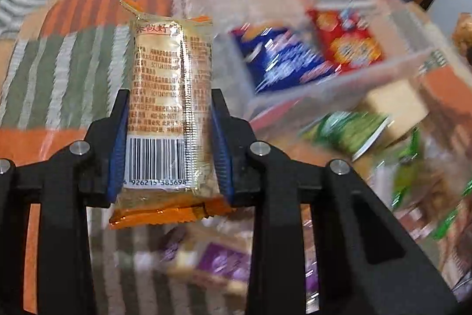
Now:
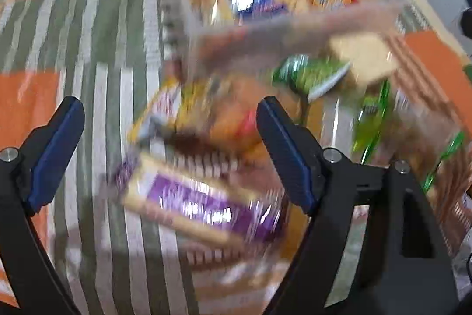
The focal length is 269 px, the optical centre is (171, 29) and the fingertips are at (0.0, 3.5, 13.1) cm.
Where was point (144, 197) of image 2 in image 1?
[195, 265]
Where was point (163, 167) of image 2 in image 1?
[216, 236]
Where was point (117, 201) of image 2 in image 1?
[163, 271]
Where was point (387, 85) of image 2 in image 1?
[416, 132]
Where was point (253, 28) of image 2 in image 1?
[302, 94]
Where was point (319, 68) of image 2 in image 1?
[364, 126]
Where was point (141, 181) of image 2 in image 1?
[192, 251]
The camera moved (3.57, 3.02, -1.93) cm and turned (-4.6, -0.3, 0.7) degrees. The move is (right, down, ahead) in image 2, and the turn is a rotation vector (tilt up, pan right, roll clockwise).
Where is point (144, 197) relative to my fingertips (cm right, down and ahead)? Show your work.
Same point in image 1: (195, 265)
Lens distortion: too large to triangulate
Depth by eye ≈ 15.2 cm
Right of the camera ≈ -1.8 cm
Down from the camera ≈ 11.1 cm
From the fingertips = (right, down, depth) − fingertips = (-1.8, 11.1, 15.2) − (0.0, 3.5, 13.1) = (-1.8, 7.6, 2.1) cm
Is that point where the fingertips would close? no
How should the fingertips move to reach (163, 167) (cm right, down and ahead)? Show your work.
Same point in image 1: (216, 236)
Lens distortion: too large to triangulate
Depth by eye ≈ 16.7 cm
Right of the camera ≈ -0.5 cm
Down from the camera ≈ 9.4 cm
From the fingertips = (right, down, depth) − fingertips = (-0.5, 9.4, 16.7) − (0.0, 3.5, 13.1) = (-0.5, 5.9, 3.6) cm
Is that point where the fingertips would close? no
